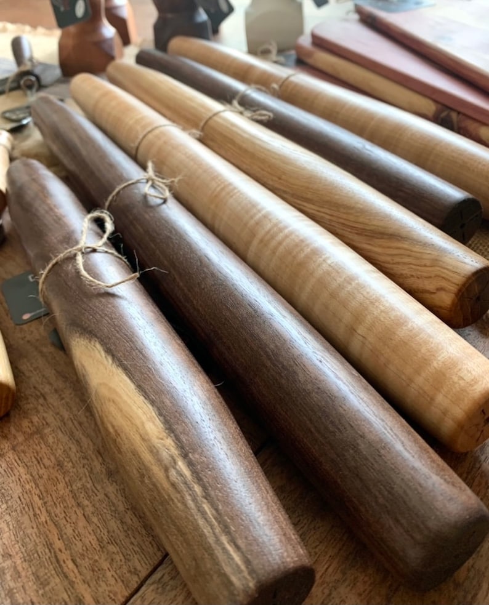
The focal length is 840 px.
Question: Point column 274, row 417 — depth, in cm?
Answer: 57.5 centimetres

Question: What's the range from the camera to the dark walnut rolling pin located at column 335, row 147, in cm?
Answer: 77.7 centimetres

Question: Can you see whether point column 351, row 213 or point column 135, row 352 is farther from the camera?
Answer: point column 351, row 213

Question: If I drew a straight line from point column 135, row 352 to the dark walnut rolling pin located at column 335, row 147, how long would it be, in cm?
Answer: 30.9 centimetres

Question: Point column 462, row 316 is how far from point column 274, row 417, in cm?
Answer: 16.6 centimetres

